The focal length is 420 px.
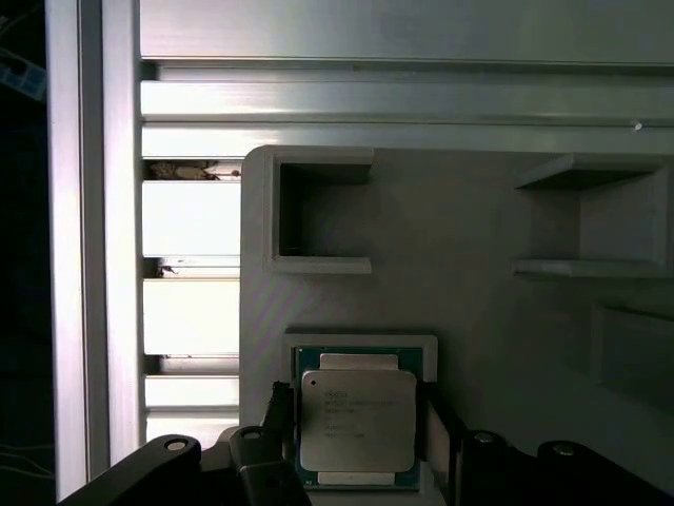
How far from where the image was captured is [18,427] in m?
1.01

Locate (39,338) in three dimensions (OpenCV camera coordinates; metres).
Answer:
(-0.715, 0.189, 0.998)

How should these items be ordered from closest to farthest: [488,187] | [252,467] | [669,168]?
[252,467], [669,168], [488,187]

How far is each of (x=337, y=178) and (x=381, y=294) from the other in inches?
1.92

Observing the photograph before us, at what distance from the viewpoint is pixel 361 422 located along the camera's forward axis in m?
0.15

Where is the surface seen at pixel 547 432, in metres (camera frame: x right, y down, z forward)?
(0.086, 0.070, 0.168)

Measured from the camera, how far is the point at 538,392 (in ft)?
0.55

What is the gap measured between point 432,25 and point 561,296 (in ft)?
0.40

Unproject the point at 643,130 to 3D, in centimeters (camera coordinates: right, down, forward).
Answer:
(12.8, -5.4, 17.1)

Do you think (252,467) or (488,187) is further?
(488,187)

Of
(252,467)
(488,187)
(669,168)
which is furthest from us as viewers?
(488,187)

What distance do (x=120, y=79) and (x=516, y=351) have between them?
0.634ft

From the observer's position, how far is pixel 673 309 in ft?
0.55

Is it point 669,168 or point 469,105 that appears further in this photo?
point 469,105

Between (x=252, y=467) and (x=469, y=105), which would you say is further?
(x=469, y=105)

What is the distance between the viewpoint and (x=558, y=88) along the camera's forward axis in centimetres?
17.0

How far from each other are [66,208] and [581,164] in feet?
0.62

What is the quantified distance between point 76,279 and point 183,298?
44 millimetres

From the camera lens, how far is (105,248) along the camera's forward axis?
169 millimetres

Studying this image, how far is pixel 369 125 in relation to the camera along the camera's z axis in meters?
0.17

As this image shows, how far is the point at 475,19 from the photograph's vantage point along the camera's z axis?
0.17 meters

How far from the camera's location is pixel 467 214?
165mm

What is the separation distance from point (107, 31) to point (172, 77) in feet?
0.10
